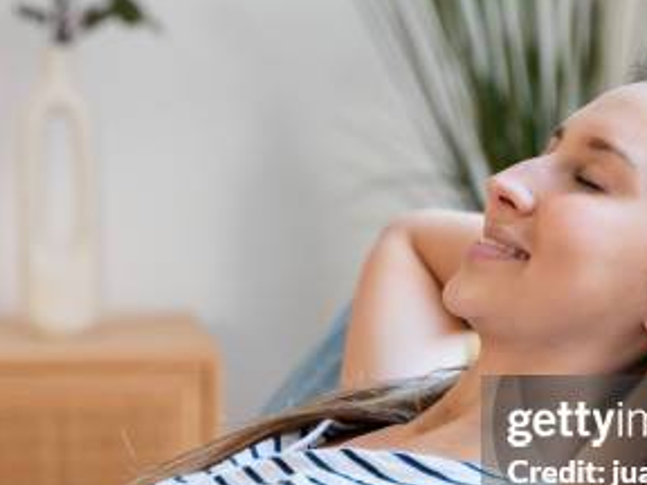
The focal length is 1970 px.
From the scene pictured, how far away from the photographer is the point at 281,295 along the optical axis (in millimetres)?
3557

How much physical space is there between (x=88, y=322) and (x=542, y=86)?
0.84 m

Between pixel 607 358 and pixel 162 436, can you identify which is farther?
pixel 162 436

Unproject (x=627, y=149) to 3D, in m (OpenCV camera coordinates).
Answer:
(0.24, -0.07, 1.53)

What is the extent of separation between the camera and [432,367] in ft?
6.52

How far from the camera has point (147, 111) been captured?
3.51 metres

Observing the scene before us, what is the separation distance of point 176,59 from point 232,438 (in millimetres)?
1780

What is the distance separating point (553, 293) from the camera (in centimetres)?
153

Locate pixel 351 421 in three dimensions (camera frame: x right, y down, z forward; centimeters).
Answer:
(3, 17, 182)

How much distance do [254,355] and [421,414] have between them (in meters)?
1.79

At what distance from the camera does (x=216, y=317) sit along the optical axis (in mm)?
3554

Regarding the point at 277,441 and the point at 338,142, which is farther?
the point at 338,142

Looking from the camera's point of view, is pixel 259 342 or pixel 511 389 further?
pixel 259 342

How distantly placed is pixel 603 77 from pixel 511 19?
0.19 meters

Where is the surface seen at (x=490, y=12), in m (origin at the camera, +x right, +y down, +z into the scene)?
(0.29, -0.39, 3.37)

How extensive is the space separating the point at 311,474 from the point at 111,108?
6.47ft

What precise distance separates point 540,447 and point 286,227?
1.97 metres

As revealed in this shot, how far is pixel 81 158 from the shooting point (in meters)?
3.24

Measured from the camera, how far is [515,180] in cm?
155

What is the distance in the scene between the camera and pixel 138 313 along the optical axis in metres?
3.54

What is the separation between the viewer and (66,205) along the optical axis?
3.41 metres
